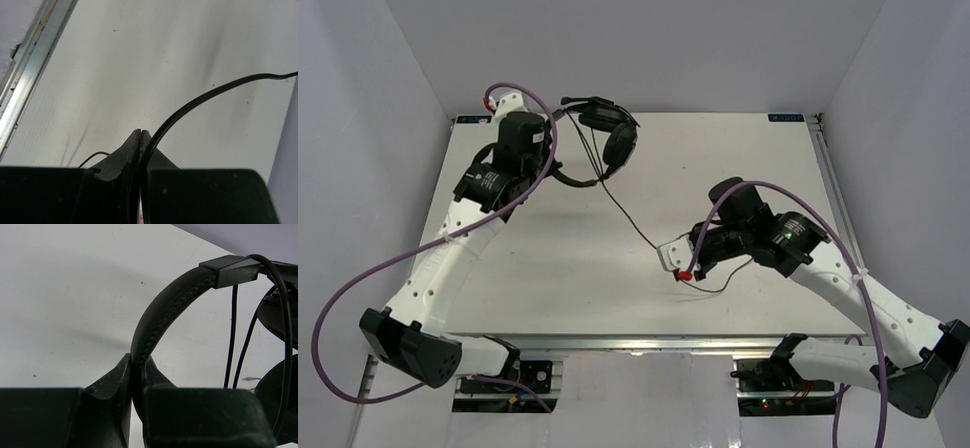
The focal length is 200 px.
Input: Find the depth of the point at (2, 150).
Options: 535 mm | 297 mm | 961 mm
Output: 297 mm
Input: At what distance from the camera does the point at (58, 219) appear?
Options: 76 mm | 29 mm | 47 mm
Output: 29 mm
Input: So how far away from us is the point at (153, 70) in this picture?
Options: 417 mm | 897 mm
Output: 417 mm
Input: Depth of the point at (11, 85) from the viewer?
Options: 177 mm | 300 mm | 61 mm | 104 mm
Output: 300 mm
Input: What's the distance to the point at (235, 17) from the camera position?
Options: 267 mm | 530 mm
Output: 530 mm
